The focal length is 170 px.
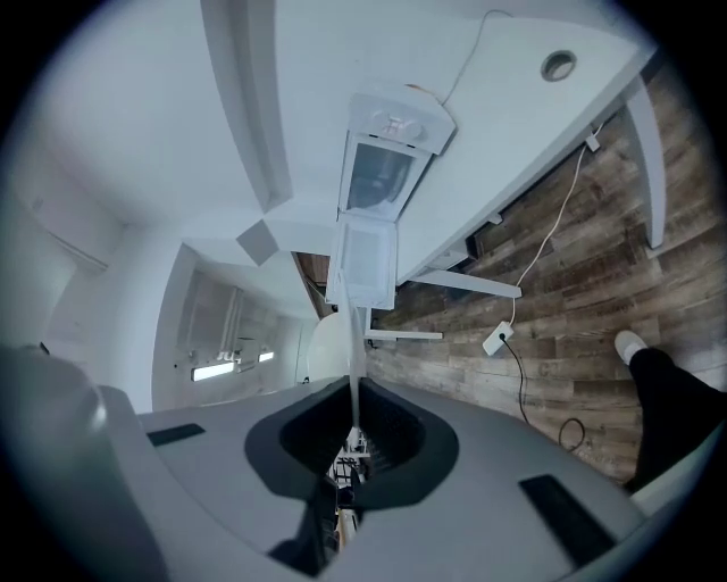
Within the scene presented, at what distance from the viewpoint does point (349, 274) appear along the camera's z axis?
0.610 metres

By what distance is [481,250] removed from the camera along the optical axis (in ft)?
3.533

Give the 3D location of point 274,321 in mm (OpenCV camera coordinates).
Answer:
(-2623, 879, 4586)

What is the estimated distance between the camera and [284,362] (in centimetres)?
446.8

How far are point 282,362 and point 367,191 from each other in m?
5.169

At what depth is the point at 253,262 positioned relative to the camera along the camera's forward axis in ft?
3.672

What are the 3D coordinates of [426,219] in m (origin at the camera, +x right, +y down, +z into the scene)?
(0.176, -0.202, 0.452)

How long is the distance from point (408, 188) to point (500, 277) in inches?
33.05

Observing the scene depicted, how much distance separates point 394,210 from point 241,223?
888 mm

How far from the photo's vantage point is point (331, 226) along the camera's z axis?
3.136ft

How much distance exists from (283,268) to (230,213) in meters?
0.908

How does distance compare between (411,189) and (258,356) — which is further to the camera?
(258,356)

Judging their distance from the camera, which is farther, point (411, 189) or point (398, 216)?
point (398, 216)

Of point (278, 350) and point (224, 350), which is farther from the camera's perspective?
point (278, 350)

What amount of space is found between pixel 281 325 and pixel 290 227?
4.350 metres

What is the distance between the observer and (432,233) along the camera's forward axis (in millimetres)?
422

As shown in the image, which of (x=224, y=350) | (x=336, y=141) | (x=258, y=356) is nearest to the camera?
(x=336, y=141)

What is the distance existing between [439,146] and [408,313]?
191.6cm

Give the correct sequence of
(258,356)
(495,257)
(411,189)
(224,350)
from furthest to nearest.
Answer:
1. (258,356)
2. (224,350)
3. (495,257)
4. (411,189)

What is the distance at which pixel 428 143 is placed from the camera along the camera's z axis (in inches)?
13.07

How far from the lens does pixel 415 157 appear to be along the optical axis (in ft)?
1.323

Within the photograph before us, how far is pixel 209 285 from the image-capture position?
6.980ft

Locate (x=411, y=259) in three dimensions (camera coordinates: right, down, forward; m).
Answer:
(0.150, -0.099, 0.532)
